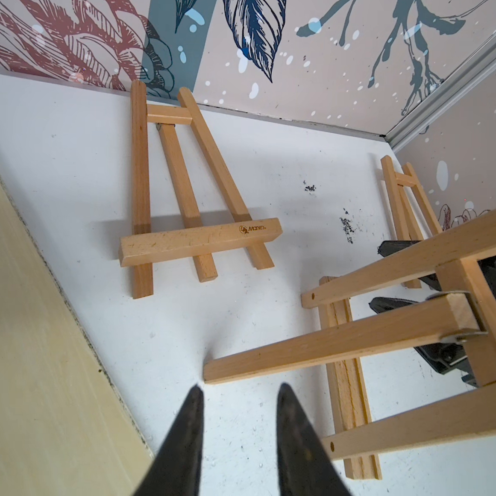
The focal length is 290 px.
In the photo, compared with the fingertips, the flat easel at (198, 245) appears higher.
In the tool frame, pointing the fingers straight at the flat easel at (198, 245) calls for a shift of 42mm to the left and 59mm down.
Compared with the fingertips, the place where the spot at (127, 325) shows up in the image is higher.
